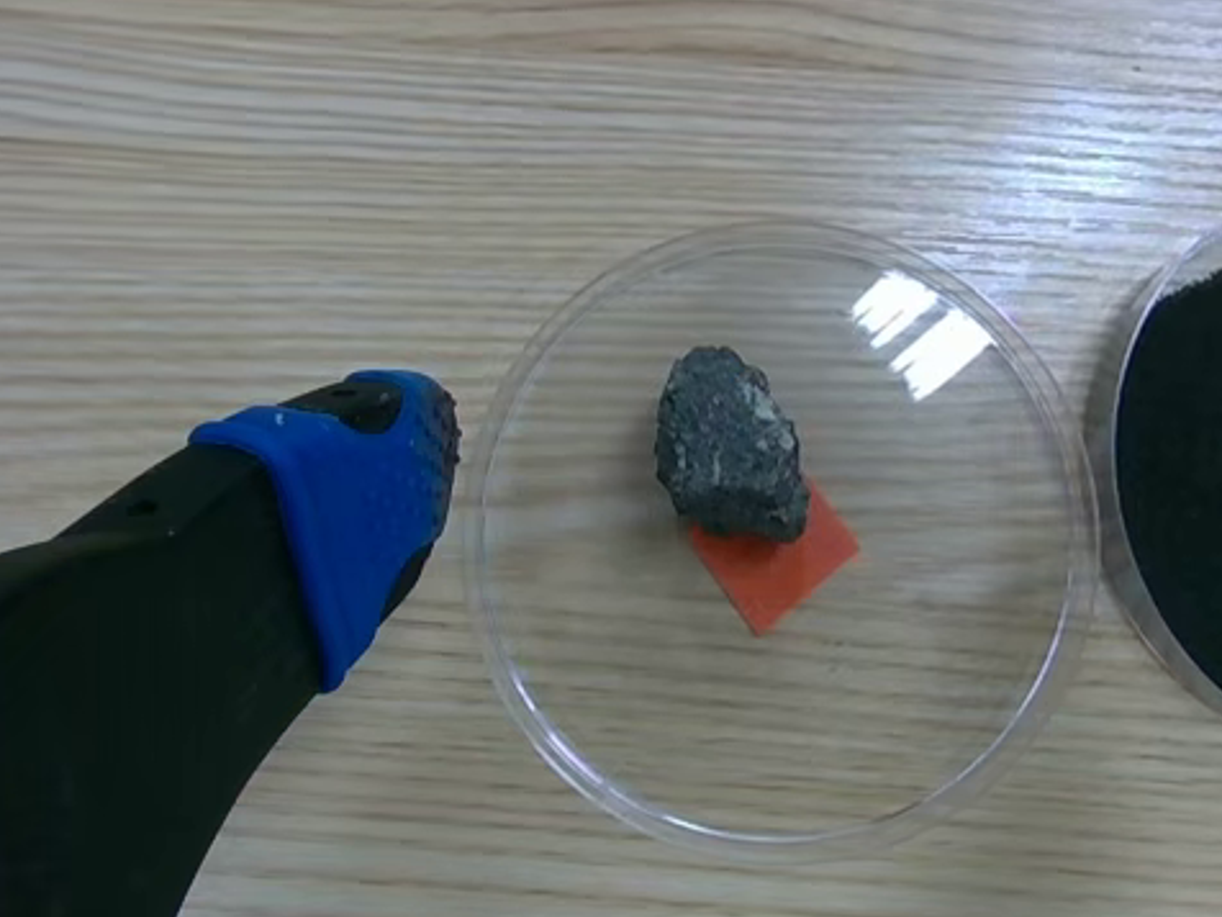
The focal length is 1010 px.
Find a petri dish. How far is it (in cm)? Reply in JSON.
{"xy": [822, 738], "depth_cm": 15.4}
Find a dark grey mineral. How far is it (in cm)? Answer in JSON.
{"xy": [725, 445], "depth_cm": 13.7}
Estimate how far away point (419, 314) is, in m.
0.160
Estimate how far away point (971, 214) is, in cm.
16.7
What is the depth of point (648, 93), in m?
0.167
